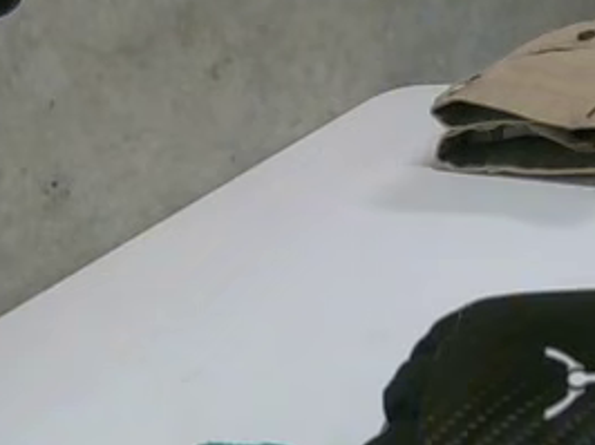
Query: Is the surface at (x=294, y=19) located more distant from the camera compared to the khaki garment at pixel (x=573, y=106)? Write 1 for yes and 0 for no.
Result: 1
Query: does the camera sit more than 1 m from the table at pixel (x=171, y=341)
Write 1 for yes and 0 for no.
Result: 0
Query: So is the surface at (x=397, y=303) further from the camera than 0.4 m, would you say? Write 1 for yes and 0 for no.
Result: 1
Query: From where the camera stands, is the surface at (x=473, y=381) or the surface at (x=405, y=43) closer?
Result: Pretty sure it's the surface at (x=473, y=381).
